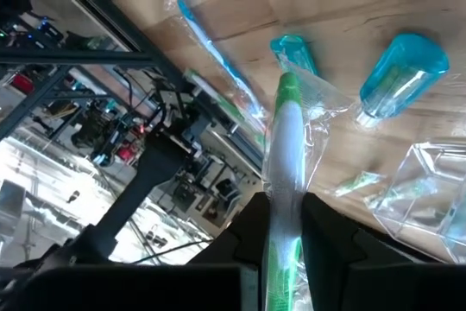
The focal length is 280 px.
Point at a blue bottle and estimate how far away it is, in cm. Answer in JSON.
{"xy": [412, 66], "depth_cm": 16.3}
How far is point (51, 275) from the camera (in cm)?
3.5
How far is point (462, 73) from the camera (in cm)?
17.4
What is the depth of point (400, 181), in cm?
34.4
